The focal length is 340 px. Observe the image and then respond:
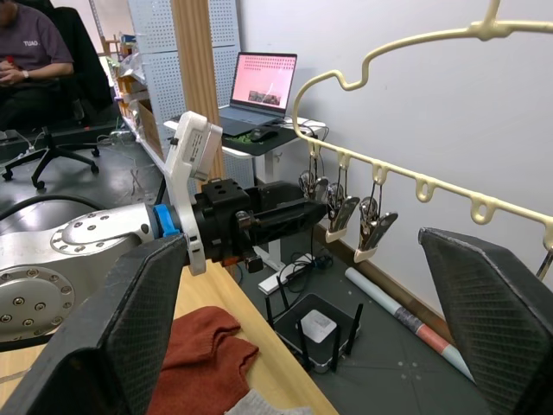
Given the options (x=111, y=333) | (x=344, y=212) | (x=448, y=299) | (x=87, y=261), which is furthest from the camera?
(x=344, y=212)

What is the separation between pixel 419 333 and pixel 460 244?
122.2 centimetres

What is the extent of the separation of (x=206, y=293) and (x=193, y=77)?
285 mm

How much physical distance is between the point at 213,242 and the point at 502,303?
19.5 cm

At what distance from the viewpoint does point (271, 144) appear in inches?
41.50

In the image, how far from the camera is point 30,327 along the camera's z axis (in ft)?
0.638

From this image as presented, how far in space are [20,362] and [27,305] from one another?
0.275m

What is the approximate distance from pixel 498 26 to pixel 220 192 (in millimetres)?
187

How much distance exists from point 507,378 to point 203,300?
0.427m

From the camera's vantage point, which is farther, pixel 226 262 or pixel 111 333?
pixel 226 262

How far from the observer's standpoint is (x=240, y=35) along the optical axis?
1.582 m

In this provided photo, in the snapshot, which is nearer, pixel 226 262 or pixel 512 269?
pixel 512 269

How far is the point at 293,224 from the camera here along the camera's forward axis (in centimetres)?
25.7

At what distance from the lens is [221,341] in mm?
400

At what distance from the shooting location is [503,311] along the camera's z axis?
0.070m

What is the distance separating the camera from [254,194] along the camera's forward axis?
283 mm

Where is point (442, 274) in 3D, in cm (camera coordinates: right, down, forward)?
(4.7, 2.0, 9.5)

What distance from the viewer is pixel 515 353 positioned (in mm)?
66

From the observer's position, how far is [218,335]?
0.400 m

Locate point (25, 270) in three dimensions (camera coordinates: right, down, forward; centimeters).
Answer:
(-14.0, 3.6, 18.5)

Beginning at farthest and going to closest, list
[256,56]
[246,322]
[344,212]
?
[256,56] > [246,322] > [344,212]

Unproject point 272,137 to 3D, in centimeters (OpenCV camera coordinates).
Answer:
(-1.3, -21.9, 109.8)
